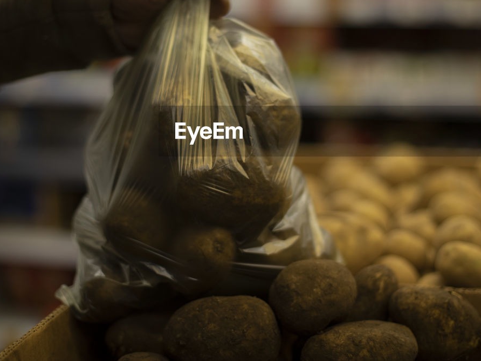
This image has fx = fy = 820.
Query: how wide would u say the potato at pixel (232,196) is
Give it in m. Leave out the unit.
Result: 0.066
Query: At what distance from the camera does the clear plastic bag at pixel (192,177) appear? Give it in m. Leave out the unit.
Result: 0.731
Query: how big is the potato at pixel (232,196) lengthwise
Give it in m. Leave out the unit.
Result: 0.104
